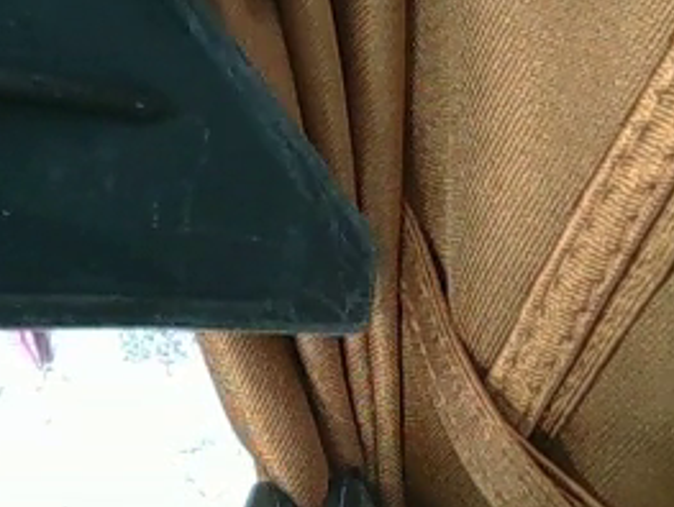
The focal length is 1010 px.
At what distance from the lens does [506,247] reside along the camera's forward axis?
129 millimetres

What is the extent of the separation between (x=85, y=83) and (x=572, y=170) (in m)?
0.06

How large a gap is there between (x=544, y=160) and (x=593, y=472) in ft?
0.13

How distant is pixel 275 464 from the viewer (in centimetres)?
13.4

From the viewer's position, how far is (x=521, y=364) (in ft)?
0.42

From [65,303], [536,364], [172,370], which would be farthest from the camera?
[172,370]

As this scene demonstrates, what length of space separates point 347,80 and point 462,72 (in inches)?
0.61

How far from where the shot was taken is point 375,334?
0.447ft

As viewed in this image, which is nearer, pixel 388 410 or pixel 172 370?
pixel 388 410

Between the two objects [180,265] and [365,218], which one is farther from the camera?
[365,218]

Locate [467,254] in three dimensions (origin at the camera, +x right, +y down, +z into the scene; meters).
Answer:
(0.017, 0.000, 0.133)

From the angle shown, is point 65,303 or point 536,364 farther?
point 536,364

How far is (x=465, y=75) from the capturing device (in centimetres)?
13.2

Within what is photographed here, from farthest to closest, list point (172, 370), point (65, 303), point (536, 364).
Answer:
point (172, 370) > point (536, 364) > point (65, 303)

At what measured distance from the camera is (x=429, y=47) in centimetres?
13.6

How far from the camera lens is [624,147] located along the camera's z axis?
0.382ft

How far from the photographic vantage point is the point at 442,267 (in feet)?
0.45

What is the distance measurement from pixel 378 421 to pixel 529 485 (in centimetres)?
2.3

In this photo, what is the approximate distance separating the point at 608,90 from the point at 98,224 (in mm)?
59

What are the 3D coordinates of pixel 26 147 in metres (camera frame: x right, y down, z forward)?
(-0.031, -0.010, 0.103)

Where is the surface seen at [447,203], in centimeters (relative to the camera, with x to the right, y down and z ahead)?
(1.5, -0.6, 13.5)

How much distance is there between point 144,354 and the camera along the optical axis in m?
0.20

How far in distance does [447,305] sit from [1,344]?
0.491 feet
